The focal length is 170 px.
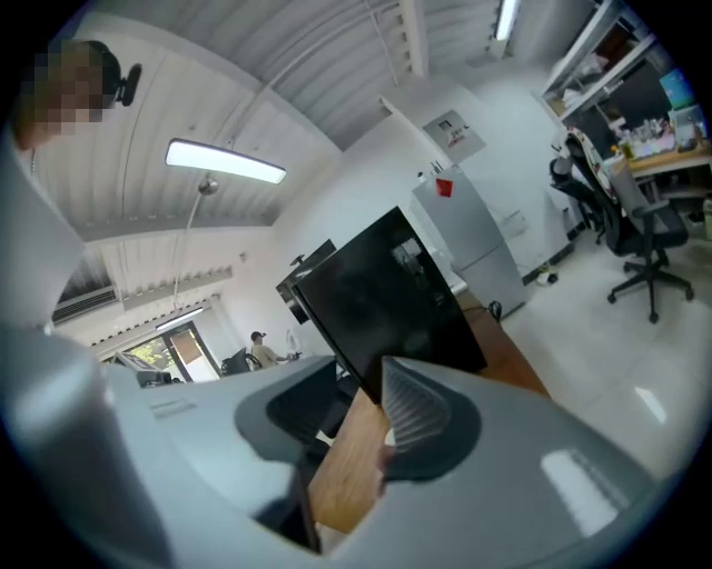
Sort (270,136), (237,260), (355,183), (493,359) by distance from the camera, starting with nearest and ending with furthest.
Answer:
(493,359), (270,136), (355,183), (237,260)

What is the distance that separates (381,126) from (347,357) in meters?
2.59

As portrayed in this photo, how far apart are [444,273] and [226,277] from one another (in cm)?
439.5

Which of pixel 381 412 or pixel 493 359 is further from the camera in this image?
pixel 381 412

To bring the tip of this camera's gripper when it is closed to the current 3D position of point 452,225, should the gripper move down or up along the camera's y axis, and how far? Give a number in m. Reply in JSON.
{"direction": "up", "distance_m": 0.516}

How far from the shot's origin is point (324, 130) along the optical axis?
1669mm

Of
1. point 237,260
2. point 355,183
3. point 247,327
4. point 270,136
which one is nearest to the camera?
point 270,136

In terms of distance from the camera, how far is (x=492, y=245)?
1.25 meters

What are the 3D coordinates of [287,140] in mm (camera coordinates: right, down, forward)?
(-827, -1609, 1535)

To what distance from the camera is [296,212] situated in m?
2.47

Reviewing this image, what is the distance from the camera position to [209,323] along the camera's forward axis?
377.2cm

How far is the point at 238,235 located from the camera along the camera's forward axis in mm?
2594

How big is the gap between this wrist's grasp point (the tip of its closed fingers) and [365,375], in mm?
426

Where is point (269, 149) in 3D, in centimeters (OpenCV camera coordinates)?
(-102.5, -149.1, 151.2)

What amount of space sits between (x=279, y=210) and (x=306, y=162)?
0.95 meters

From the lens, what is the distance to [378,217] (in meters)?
2.01

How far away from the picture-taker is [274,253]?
9.294 ft

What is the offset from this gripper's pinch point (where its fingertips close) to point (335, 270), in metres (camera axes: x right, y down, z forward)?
(-0.050, -0.072, 0.304)

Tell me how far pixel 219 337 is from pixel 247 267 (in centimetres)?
259.2

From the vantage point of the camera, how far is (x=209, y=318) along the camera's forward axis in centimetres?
383.3

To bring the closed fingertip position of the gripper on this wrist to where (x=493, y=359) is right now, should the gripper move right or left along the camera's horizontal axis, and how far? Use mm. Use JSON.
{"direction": "right", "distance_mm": 389}

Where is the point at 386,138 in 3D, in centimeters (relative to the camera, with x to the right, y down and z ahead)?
(35.8, -178.6, 174.9)

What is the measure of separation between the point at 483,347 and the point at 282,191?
2960mm

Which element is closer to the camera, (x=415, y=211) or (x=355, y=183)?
(x=415, y=211)

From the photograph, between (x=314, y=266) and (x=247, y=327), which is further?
(x=247, y=327)

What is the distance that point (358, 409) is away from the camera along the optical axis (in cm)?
51.3

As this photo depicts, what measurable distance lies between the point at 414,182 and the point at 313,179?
1475mm
